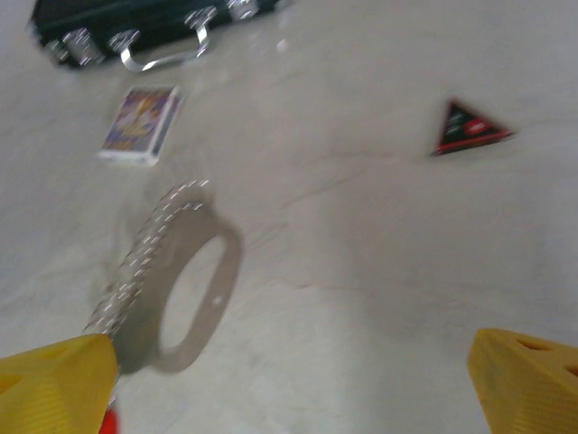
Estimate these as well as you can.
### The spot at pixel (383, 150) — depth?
31.1 cm.

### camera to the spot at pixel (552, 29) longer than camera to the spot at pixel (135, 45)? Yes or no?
No.

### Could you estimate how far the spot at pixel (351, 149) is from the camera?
31.7 cm.

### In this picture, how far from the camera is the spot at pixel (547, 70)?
31.4 cm.

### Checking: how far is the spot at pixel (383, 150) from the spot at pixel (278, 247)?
12.5 cm.

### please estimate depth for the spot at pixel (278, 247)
28.9 cm.

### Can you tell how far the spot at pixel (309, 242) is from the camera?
28.6 cm.

